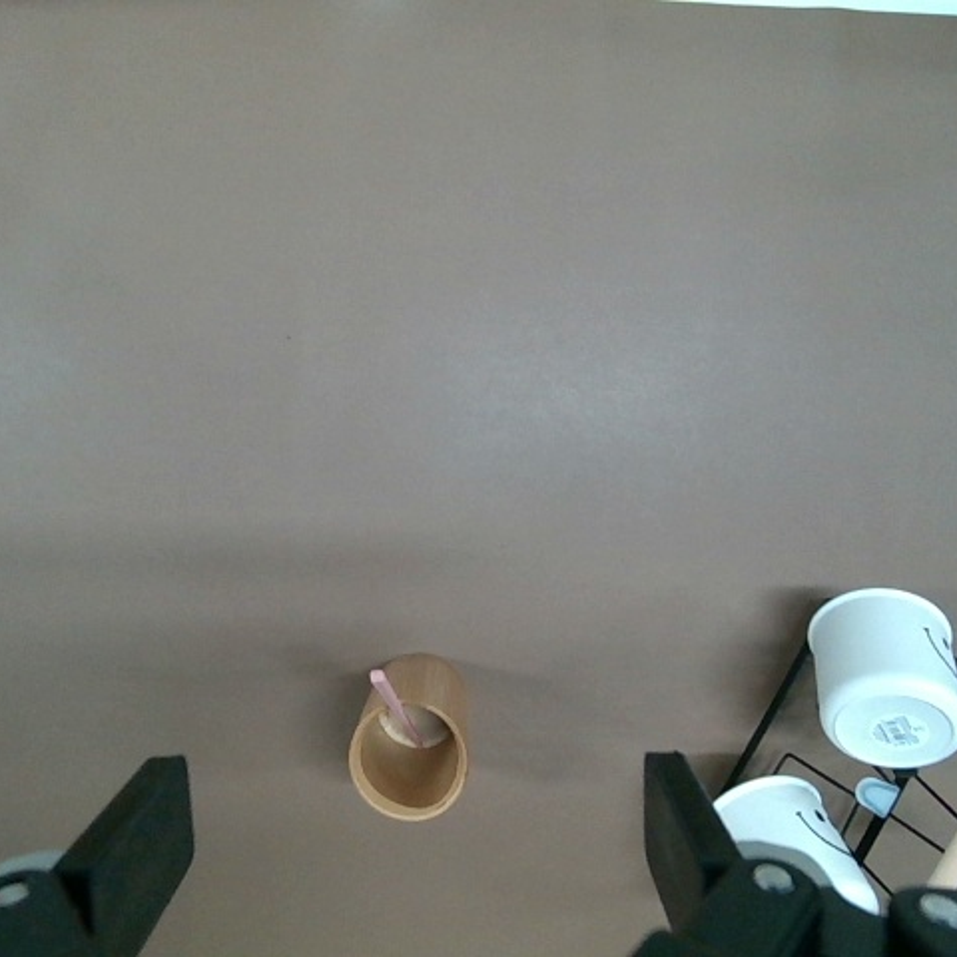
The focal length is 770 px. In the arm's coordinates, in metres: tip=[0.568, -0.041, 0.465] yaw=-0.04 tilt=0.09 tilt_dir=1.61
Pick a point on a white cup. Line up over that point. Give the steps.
White cup: pixel (890, 688)
Going straight down, the gripper lands at: (457, 537)
Offset right in the picture ≈ 0.278 m
Offset up in the picture ≈ -0.084 m
Picture right, in the arm's axes = (cos(yaw), sin(yaw)) = (cos(-0.04), sin(-0.04)) = (0.999, -0.040)
Picture up, in the arm's axes = (-sin(yaw), cos(yaw)) = (0.040, 0.999)
Move = offset right × picture right + offset up × picture up = 0.278 × (0.999, -0.040) + (-0.084) × (0.040, 0.999) = (0.274, -0.095) m
New position = tip + move = (0.568, -0.041) + (0.274, -0.095) = (0.842, -0.136) m
Length of the move = √(0.274² + (-0.095)²) = 0.290 m
Lined up before the move (within 0.02 m)? 0.290 ≥ 0.02, so no
